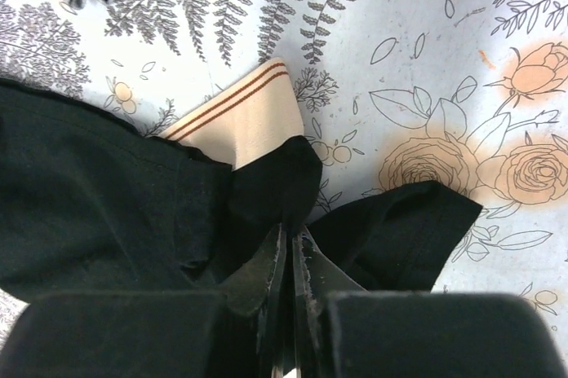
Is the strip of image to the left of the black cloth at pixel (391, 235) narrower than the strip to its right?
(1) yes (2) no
2
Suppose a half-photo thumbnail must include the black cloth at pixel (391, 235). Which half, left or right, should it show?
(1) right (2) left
1
